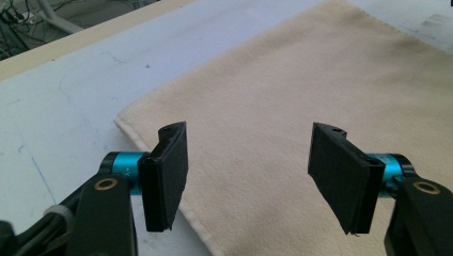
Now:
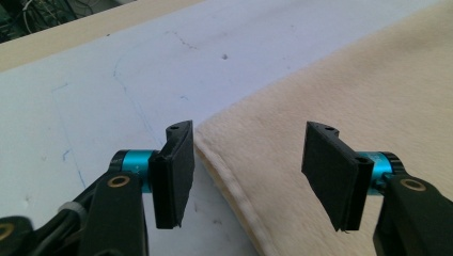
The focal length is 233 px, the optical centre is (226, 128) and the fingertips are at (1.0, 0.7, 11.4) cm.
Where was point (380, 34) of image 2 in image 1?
[254, 37]
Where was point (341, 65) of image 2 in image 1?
[224, 61]
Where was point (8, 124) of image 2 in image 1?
out of view
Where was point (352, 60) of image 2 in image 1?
[232, 56]
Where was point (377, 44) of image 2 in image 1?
[251, 44]
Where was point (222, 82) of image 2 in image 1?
[145, 84]
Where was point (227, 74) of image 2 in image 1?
[149, 78]
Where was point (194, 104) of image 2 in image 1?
[123, 102]
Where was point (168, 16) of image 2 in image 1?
[103, 41]
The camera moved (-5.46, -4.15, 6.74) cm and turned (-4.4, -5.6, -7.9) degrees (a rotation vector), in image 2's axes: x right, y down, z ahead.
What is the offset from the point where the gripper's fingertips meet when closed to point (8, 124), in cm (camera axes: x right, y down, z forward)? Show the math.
Match in image 1: out of view, so can't triangulate
Depth ~ 17.8 cm
Right of the camera ~ -16.9 cm
Down from the camera ~ -0.3 cm
From the fingertips = (right, down, depth) - fingertips = (-16.9, -0.3, 17.8) - (1.0, 0.7, 11.4) = (-17.9, -1.0, 6.4) cm
Between the fingers? no
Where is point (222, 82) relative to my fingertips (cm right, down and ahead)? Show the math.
Match in image 1: (145, 84)
Lens distortion: small
Corrected for the turn = (145, 84) rotated by (4.4, 5.6, 7.9) degrees = (176, 58)
Disparity in x = 176 - 222 = -46 px
Pixels from centre = 176 - 226 = -50 px
Depth = (focal length * move right - pixels from centre * move ahead) / disparity = (233 * (-5.46) - (-50) * 6.74) / (-46) = (-1272.18 - (-337)) / (-46) = -935.18 / (-46) = 20.3 cm
Right of the camera = (x - centre x) * depth / focal length = (222 - 226) * 20.3 / 233 = -0.3 cm
Down from the camera = (y - centre y) * depth / focal length = (82 - 128) * 20.3 / 233 = -4.0 cm
From the fingertips = (right, down, depth) - fingertips = (-0.3, -4.0, 20.3) - (1.0, 0.7, 11.4) = (-1.3, -4.7, 8.9) cm
Between the fingers? no
